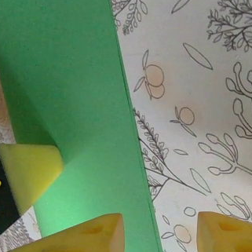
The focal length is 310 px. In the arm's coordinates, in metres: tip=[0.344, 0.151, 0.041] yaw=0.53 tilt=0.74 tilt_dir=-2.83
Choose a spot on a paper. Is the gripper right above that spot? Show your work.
Paper: pixel (60, 63)
Spot straight below the gripper: (213, 186)
Error right in the picture ~ -0.091 m
Error up in the picture ~ 0.039 m
Picture right, in the arm's axes = (cos(yaw), sin(yaw)) = (cos(0.53), sin(0.53)) = (0.863, 0.506)
Picture up, in the arm's axes = (-sin(yaw), cos(yaw)) = (-0.506, 0.863)
Move = error right * picture right + error up * picture up = -0.091 * (0.863, 0.506) + 0.039 * (-0.506, 0.863) = (-0.098, -0.012) m
Goal = tip + move = (0.344, 0.151) + (-0.098, -0.012) = (0.246, 0.139) m
Distance to move = sqrt((-0.098)**2 + (-0.012)**2) = 0.099 m
Lined up (within 0.02 m)? 0.099 >= 0.02, so no
